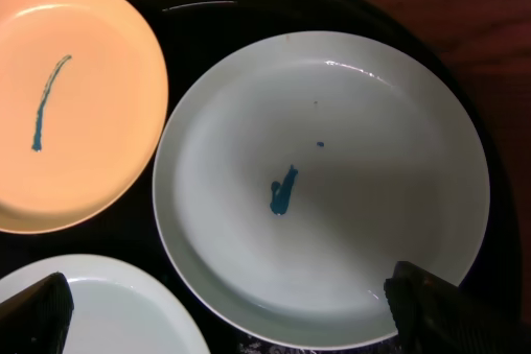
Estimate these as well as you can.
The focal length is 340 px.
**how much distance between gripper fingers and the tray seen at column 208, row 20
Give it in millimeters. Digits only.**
218

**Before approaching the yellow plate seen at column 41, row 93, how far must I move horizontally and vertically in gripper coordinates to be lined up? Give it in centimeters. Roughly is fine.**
left by 13, up by 2

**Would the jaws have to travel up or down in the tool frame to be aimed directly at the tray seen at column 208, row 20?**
up

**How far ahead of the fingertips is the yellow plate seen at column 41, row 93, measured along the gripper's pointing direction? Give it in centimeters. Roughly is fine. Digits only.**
18

